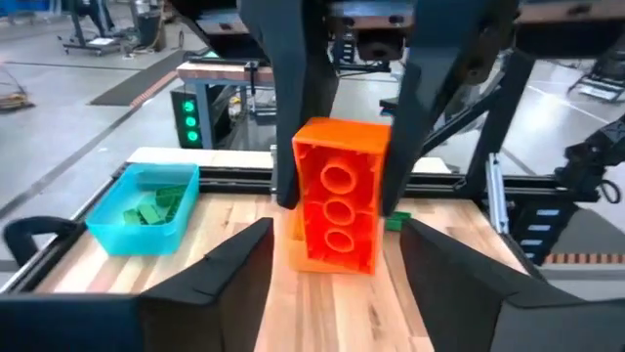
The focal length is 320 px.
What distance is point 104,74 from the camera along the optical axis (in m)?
4.374

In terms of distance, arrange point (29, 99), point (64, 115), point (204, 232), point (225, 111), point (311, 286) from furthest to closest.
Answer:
point (29, 99) > point (64, 115) > point (225, 111) > point (204, 232) > point (311, 286)

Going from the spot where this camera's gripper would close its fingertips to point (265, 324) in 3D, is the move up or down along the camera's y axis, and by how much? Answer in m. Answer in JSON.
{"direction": "down", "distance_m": 0.166}

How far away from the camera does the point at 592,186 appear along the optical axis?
66.5cm

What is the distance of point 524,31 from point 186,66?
1.706m

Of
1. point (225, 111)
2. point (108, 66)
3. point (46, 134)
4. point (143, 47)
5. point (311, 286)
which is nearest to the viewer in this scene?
point (311, 286)

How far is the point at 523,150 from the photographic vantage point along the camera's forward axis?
9.521ft

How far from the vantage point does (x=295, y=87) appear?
118mm

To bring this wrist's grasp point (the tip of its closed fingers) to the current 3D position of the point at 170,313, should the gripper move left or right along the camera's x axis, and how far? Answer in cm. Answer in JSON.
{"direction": "left", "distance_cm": 2.9}

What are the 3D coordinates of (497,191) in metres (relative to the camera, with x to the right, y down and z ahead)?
(0.353, 0.024, 0.606)

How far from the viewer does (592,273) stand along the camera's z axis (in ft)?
5.276

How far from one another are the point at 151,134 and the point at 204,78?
1.635 meters

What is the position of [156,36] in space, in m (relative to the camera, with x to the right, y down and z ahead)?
(-2.700, -2.428, 5.368)

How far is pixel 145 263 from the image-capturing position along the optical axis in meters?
0.475

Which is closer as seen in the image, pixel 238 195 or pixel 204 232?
pixel 204 232

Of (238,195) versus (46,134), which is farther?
(46,134)

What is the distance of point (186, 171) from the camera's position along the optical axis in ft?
1.995

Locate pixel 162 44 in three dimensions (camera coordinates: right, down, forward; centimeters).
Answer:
(-265.9, -234.7, 549.3)

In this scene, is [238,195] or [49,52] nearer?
[238,195]

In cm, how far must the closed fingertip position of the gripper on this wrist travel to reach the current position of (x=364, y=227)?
1.8

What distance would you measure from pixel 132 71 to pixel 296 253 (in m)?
5.150

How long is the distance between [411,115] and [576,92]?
5672mm

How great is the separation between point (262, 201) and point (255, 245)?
0.553 meters

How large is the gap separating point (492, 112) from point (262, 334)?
0.527 metres

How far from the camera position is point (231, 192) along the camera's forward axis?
645 millimetres

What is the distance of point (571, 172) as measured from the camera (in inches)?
26.69

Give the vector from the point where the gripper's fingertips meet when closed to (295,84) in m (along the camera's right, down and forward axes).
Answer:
(-0.017, -0.054, 0.009)
